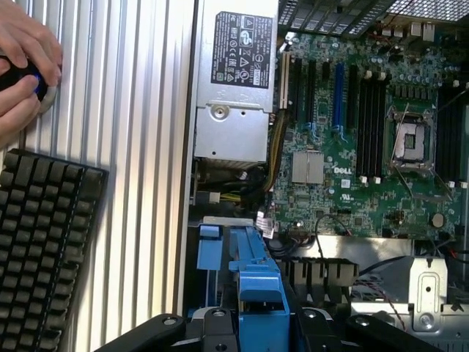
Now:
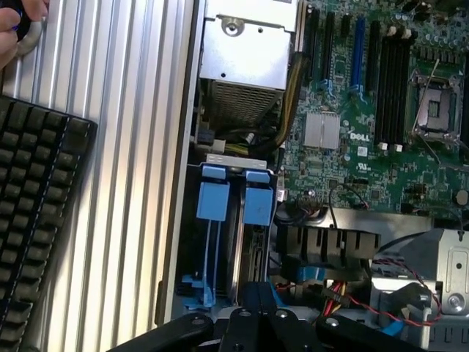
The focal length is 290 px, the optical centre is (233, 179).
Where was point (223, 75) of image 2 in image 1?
[213, 153]
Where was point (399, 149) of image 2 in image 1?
[377, 182]
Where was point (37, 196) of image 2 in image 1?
[60, 239]
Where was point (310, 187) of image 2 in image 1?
[299, 218]
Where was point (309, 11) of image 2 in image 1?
[292, 61]
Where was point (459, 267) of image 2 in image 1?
[428, 290]
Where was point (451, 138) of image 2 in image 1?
[425, 168]
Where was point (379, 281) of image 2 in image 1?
[358, 305]
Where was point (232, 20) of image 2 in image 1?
[220, 106]
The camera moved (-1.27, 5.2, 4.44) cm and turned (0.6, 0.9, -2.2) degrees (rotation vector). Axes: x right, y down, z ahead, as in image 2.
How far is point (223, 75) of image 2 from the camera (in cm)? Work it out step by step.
Same point in image 1: (213, 153)
Lens distortion: small
Without the rotation = (213, 153) rotated by (-0.6, -0.9, 2.2) degrees = (209, 155)
Shift in y = 155 - 75 = 80 px
Pixels from centre = 155 - 179 = -24 px
Depth = (focal length × move down - pixels from centre × move ahead) / shift = (290 × 5.2 - (-24) × 4.44) / 80 = (1508 - (-106.56)) / 80 = 1614.56 / 80 = 20.2 cm
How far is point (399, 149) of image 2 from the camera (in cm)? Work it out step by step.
Same point in image 1: (377, 182)
Lens distortion: small
Without the rotation = (377, 182) rotated by (-0.6, -0.9, 2.2) degrees = (371, 190)
Shift in y = 190 - 149 = 41 px
Pixels from centre = 190 - 179 = 11 px
Depth = (focal length × move down - pixels from centre × move ahead) / shift = (290 × 5.2 - 11 × 4.44) / 41 = (1508 - 48.84) / 41 = 1459.16 / 41 = 35.6 cm
